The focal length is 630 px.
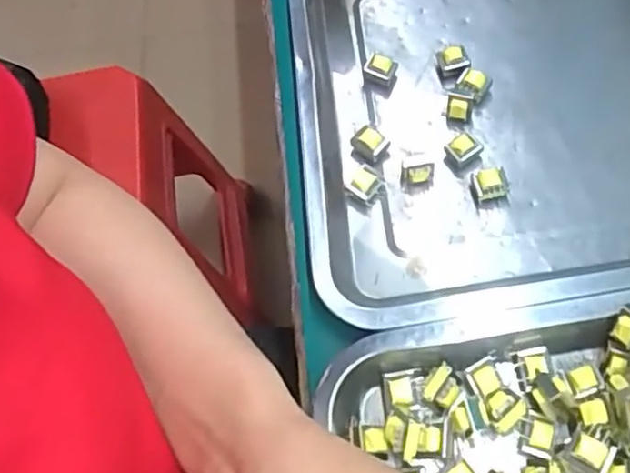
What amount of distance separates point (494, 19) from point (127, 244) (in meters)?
0.284

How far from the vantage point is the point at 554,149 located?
38.6 centimetres

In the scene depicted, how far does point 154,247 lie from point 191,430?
0.338 feet

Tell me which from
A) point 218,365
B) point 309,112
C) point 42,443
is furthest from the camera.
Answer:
point 309,112

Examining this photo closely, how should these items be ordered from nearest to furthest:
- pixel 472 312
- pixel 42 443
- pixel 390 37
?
pixel 42 443 → pixel 472 312 → pixel 390 37

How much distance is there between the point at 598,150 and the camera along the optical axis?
0.380m

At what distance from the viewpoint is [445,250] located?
37.0cm

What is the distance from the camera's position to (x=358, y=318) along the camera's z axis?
34.3 centimetres

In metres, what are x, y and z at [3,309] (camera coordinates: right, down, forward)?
(-0.103, 0.023, 0.240)

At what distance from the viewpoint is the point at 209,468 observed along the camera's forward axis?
28.7 centimetres

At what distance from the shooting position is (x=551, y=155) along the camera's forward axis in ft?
1.260

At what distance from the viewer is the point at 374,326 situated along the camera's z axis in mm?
340

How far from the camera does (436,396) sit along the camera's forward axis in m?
0.326

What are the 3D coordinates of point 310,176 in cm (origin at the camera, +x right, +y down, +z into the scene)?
(-0.1, -3.7, 37.7)

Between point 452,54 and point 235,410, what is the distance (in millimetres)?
262

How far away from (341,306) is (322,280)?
0.017m

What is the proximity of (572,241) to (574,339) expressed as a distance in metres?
0.060

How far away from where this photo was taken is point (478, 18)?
43.0 cm

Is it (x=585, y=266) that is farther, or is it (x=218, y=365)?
(x=585, y=266)

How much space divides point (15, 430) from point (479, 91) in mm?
303

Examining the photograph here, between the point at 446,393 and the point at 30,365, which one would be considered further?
the point at 446,393

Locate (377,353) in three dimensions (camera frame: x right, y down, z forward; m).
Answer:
(0.035, 0.058, 0.335)

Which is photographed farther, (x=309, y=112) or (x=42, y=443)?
(x=309, y=112)
